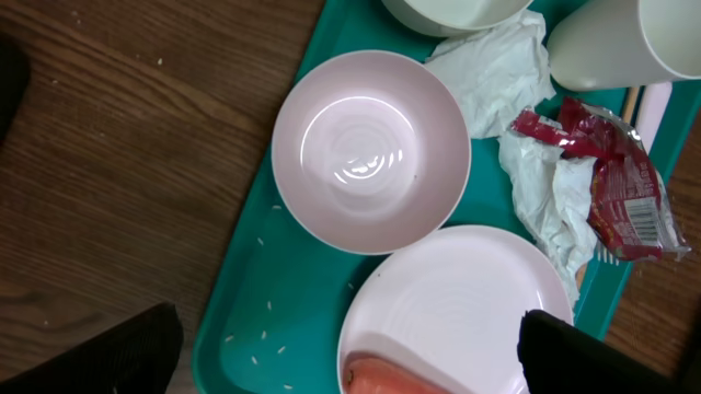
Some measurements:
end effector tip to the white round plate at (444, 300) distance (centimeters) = 20
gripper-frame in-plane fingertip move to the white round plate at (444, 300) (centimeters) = right 7 and down 12
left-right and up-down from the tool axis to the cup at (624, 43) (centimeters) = right 16 and up 6
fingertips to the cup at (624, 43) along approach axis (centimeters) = 15
